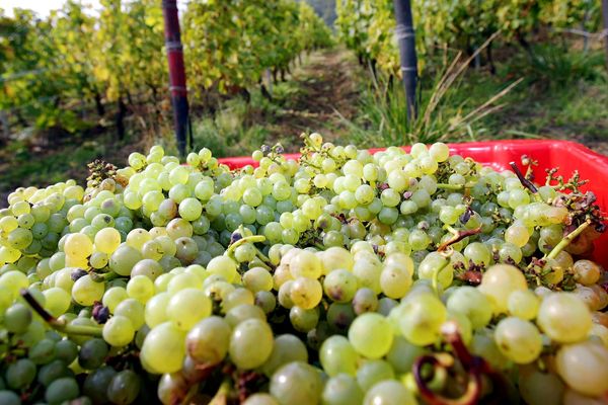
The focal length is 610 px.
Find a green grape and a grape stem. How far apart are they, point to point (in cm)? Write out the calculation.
Green grape: at (163, 349), depth ≈ 16.2 cm
Grape stem: at (60, 322), depth ≈ 18.0 cm
Offset across the image ≈ 3.5 cm
Depth offset = 18.0 - 16.2 = 1.8 cm
Distance = √(offset across the image² + depth offset²) = √(3.5² + 1.8²) = 3.9 cm
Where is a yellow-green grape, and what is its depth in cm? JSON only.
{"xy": [563, 318], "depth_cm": 15.6}
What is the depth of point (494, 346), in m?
0.161
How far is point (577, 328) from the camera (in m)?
0.156
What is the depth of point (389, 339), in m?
0.159
